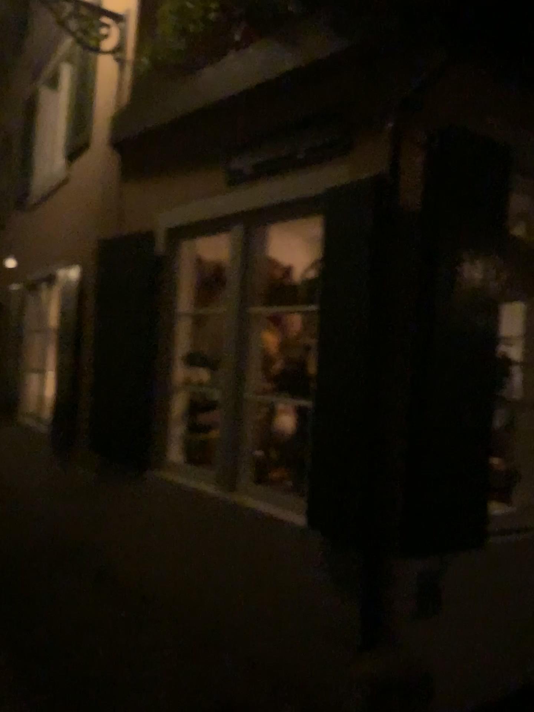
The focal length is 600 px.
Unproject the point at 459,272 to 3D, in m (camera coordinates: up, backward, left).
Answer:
(0.30, -2.36, -0.75)

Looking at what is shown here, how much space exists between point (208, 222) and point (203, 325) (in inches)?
34.3

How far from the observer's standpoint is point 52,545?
4711 millimetres

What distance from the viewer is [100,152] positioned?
4.81 m

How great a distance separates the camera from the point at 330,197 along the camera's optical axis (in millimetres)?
2764

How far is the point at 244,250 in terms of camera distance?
11.0 feet

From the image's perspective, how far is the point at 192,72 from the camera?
3551mm

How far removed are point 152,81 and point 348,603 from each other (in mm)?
3382

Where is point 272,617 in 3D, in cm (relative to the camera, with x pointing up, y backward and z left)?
(-130, -293, -3)

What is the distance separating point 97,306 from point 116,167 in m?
1.04

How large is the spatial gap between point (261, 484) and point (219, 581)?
0.56 meters

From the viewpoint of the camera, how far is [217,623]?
322 centimetres

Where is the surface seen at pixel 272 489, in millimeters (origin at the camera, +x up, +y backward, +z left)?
(-740, -3168, -35)

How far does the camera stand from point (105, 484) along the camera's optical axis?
4.32 meters

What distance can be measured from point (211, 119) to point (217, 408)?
168 cm

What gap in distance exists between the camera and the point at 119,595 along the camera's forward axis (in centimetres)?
374

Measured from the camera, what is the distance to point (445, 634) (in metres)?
2.52

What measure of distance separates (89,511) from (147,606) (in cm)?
111
